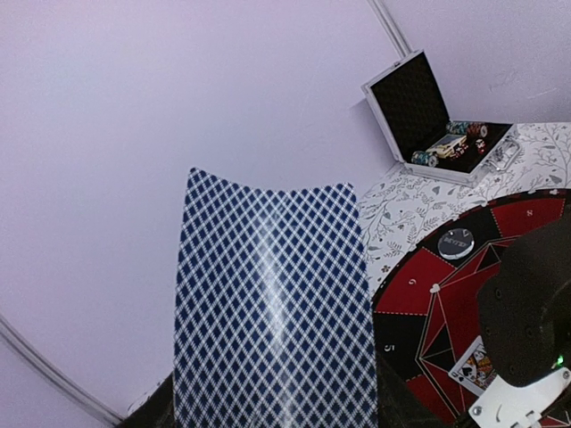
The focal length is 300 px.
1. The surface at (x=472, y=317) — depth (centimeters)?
It's 31.5 cm away.
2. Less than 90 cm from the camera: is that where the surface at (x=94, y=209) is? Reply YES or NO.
YES
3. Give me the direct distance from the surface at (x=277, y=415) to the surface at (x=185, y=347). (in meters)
I'd say 0.030 m.
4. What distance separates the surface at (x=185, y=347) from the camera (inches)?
About 2.8 in.
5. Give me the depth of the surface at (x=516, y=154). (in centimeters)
I'd estimate 47.8 cm.
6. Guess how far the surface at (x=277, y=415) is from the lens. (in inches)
Its depth is about 2.6 in.
